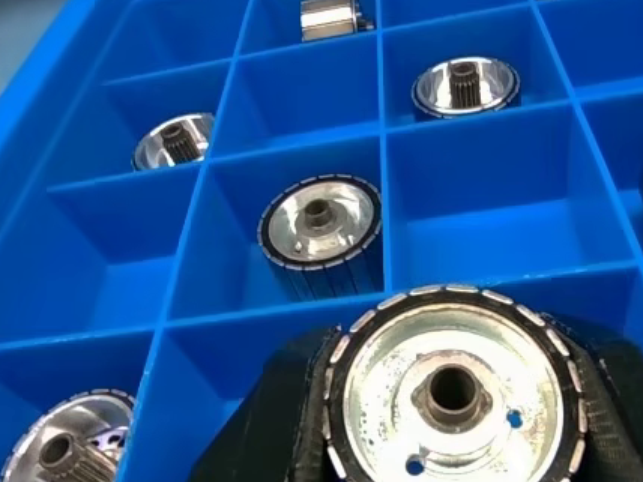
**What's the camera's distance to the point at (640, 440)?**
6.4 centimeters

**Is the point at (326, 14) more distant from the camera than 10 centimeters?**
yes

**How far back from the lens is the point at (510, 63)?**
19.1 centimeters

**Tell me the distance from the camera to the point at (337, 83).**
20.8 centimeters

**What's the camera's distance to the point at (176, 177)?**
17.6 centimeters

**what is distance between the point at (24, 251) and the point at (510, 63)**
15.7 centimeters

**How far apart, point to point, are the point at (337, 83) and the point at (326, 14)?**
3.3 centimeters

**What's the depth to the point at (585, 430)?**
7.7 centimeters

